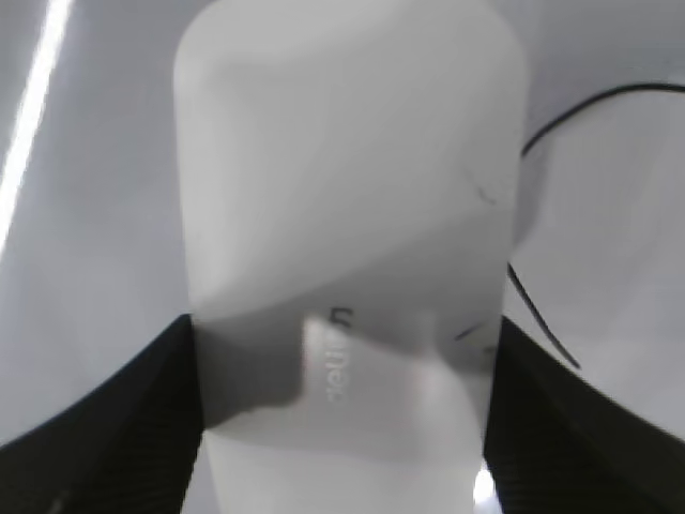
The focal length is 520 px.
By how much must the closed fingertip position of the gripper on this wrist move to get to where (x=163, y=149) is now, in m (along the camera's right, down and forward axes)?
(-0.065, -0.057, 0.071)

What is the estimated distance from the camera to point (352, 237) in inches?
3.80

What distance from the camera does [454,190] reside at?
0.093 metres

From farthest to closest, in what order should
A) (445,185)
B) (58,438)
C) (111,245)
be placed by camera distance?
(111,245) > (445,185) > (58,438)

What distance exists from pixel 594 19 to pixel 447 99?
0.368ft

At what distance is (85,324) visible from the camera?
0.704 feet

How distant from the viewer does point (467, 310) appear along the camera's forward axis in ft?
0.325

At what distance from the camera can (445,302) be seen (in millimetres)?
99

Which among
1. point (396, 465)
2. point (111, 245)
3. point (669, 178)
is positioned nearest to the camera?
point (396, 465)

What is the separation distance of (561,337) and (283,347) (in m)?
0.135

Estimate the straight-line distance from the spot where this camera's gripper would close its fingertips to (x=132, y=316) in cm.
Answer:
12.4

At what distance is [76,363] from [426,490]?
0.540 ft

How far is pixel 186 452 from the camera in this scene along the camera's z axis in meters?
0.102

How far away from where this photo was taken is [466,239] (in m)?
0.095

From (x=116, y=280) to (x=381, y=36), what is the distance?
16.2 cm

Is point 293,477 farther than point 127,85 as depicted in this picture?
No

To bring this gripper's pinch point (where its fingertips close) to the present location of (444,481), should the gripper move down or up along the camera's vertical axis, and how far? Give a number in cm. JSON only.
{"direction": "down", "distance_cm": 2.9}

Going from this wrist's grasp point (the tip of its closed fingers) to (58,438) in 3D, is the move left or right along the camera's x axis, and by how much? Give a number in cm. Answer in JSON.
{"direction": "left", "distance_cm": 3.8}

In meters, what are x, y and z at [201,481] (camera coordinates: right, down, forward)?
(-0.063, 0.107, 0.232)

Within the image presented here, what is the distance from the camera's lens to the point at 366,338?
102mm

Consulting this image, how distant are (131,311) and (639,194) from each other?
195 millimetres

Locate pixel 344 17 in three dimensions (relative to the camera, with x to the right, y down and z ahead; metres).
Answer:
(0.000, -0.036, 0.087)

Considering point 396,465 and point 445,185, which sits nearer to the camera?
point 445,185

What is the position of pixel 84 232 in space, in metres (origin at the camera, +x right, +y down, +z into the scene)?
(-0.100, -0.002, 0.204)

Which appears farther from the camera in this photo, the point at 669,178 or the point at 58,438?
the point at 669,178

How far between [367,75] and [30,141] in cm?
16.0

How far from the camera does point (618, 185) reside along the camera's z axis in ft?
0.601
